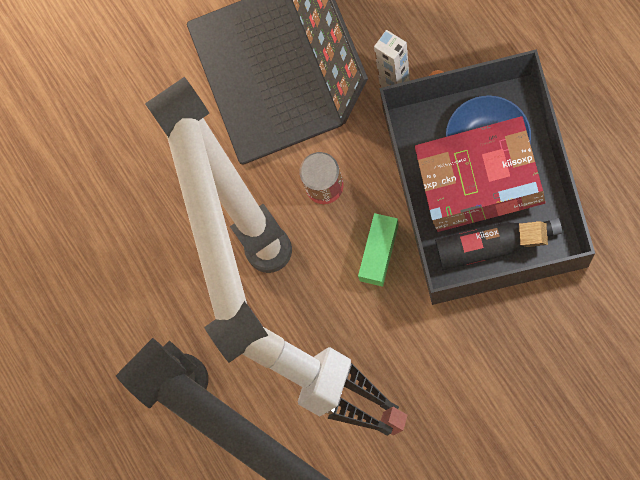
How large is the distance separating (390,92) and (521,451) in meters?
0.706

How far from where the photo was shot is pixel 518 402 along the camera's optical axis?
2.396 metres

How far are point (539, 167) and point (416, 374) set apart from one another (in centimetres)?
46.1

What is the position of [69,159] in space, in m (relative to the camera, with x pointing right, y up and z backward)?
(-0.497, 0.160, -2.591)

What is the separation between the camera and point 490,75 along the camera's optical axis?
248.8cm

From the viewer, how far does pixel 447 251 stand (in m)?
2.410

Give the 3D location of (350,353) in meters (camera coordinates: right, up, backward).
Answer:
(0.057, -0.213, -2.448)

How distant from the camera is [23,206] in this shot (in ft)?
8.458

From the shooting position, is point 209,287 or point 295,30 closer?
point 209,287

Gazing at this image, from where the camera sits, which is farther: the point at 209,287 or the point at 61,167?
the point at 61,167

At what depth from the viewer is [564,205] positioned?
8.102ft

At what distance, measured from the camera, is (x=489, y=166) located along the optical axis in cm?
238.1

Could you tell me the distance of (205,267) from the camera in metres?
1.975

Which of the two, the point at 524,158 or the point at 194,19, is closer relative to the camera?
the point at 524,158

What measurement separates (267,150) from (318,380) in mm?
678

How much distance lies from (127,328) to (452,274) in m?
0.628

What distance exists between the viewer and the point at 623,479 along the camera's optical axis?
7.700ft
